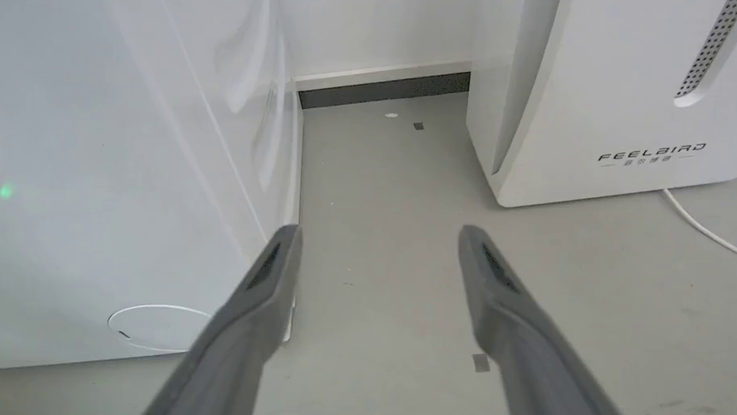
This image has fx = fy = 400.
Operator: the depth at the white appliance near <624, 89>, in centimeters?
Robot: roughly 42.7 cm
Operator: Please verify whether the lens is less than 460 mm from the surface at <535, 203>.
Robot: no
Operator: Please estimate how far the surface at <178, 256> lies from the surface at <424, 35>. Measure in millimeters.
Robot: roughly 617 mm
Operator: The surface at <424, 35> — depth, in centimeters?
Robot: roughly 74.7 cm
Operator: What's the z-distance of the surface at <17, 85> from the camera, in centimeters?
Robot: roughly 20.0 cm
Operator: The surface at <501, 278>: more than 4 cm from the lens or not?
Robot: yes
